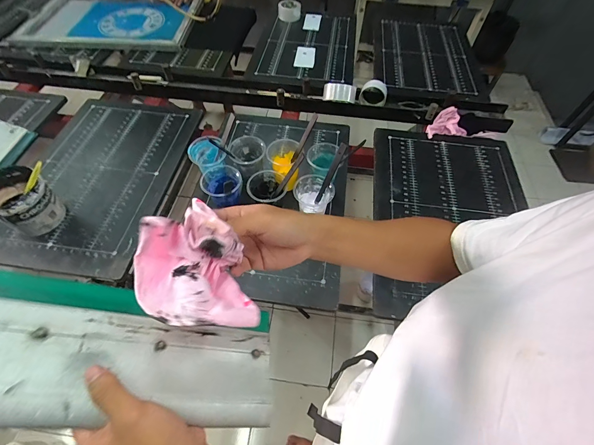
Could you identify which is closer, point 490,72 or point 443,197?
point 443,197

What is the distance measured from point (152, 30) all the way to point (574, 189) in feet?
7.149

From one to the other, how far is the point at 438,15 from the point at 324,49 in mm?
684

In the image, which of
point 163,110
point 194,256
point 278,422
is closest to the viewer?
point 194,256

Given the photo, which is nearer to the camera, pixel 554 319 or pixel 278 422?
pixel 554 319

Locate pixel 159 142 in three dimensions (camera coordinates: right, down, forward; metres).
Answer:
(-0.398, -0.233, 0.881)

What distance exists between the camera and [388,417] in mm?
359

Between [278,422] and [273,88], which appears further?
[278,422]

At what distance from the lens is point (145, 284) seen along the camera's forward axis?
0.298 m

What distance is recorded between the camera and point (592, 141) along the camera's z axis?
1608 mm

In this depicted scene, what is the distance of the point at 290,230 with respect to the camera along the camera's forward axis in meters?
0.342

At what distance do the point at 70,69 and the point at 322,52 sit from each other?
880mm

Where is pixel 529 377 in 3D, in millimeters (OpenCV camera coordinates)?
(170, 113, 222)

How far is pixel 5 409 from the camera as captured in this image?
234 mm

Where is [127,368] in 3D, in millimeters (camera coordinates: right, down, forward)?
(-160, 138, 288)

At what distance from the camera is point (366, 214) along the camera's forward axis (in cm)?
167.8

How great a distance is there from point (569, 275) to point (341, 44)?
3.878 ft

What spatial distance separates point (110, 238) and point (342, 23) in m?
1.166

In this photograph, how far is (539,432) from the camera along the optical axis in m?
0.196

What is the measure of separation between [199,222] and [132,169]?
0.661 m

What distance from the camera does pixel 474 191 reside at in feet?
2.544

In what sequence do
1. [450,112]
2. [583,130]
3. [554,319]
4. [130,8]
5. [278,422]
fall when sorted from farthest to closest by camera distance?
[583,130] → [130,8] → [278,422] → [450,112] → [554,319]

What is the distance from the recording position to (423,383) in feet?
1.119
